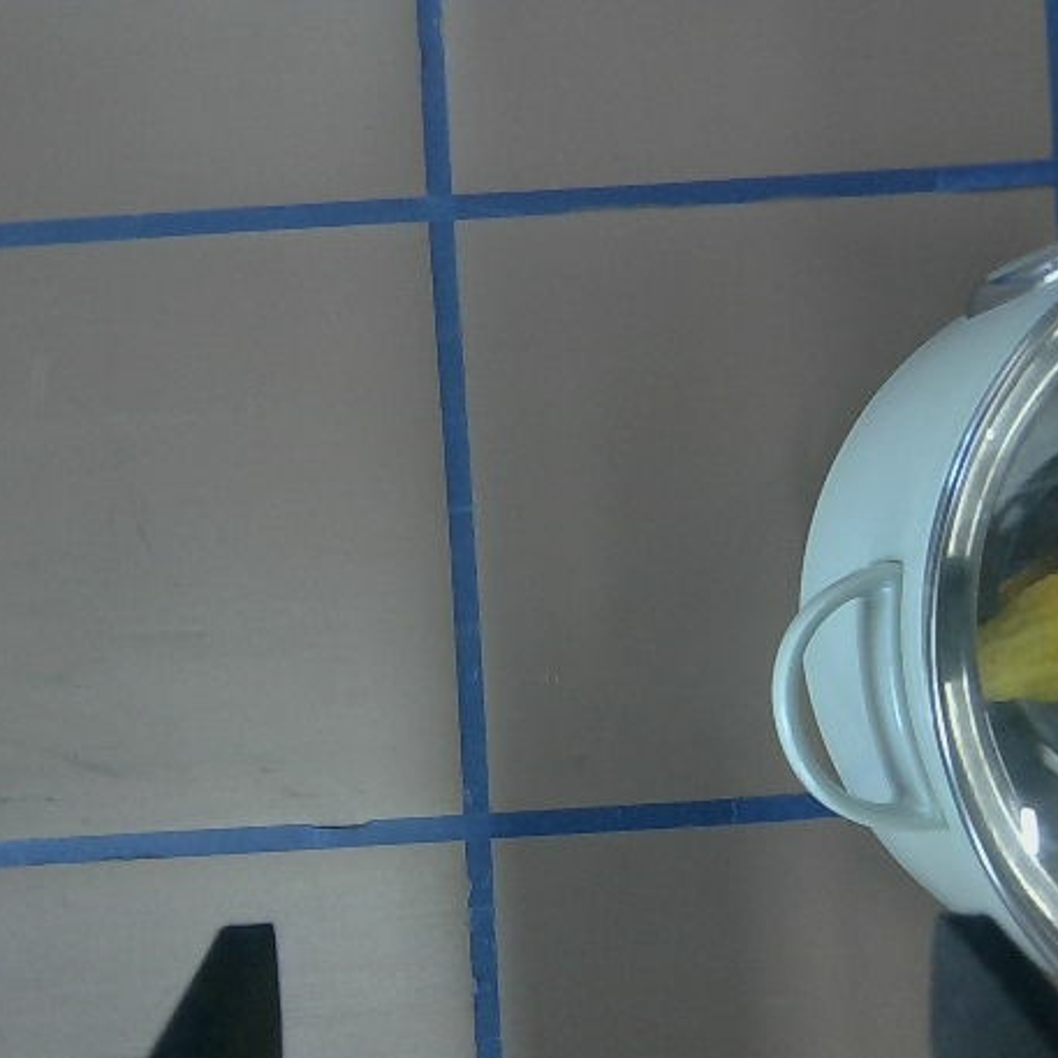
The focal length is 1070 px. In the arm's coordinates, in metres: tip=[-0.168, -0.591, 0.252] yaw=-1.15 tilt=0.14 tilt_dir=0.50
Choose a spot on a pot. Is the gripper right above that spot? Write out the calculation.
Pot: at (876, 508)
Where the gripper would land: (554, 733)
Offset right in the image ≈ 0.092 m
Offset up in the image ≈ 0.077 m
Image right, in the arm's axes = (cos(yaw), sin(yaw)) = (cos(-1.15), sin(-1.15)) = (0.408, -0.913)
Image up, in the arm's axes = (-sin(yaw), cos(yaw)) = (0.913, 0.408)
Move = offset right · image right + offset up · image up = 0.092 · (0.408, -0.913) + 0.077 · (0.913, 0.408) = (0.108, -0.053) m
Goal = tip + move = (-0.168, -0.591) + (0.108, -0.053) = (-0.060, -0.644) m
Length of the move = √(0.108² + (-0.053)²) = 0.120 m
Lined up (within 0.02 m)? 0.120 ≥ 0.02, so no
